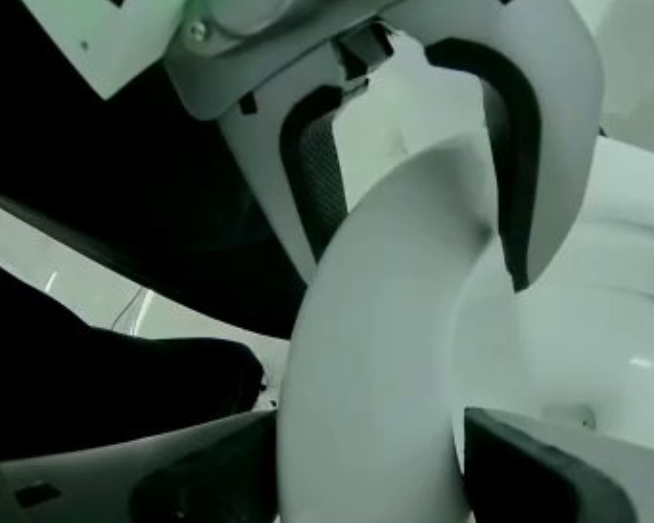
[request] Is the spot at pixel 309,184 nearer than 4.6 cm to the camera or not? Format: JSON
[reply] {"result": false}
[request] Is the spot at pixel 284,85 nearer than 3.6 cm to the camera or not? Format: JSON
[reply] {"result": false}
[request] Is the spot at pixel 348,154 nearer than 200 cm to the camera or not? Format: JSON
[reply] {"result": true}
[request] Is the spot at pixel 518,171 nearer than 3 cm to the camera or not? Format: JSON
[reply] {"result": false}
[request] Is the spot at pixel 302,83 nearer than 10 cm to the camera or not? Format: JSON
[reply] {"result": true}
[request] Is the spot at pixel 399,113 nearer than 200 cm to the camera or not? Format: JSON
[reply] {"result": true}
